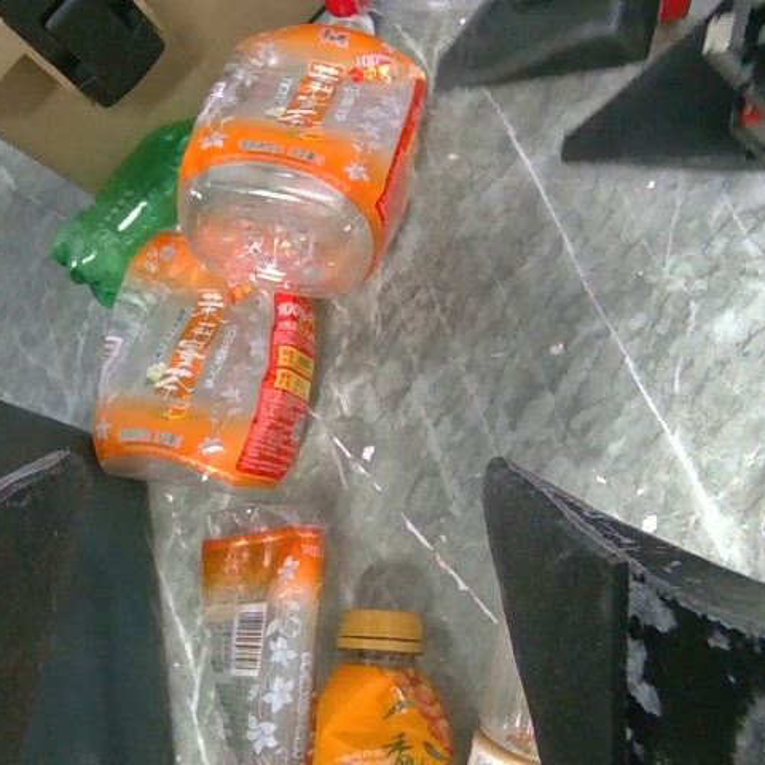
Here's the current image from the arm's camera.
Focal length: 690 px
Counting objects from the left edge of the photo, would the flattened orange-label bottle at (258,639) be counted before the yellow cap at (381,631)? yes
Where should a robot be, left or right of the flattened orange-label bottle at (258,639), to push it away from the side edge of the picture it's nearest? left
